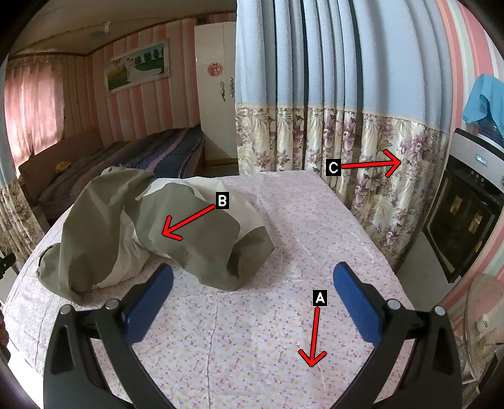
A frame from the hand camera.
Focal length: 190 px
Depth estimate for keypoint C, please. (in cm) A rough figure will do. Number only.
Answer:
57
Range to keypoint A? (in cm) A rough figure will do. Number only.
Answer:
17
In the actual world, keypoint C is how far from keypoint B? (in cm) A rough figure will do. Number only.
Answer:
79
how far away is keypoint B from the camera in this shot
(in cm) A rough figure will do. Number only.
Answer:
24
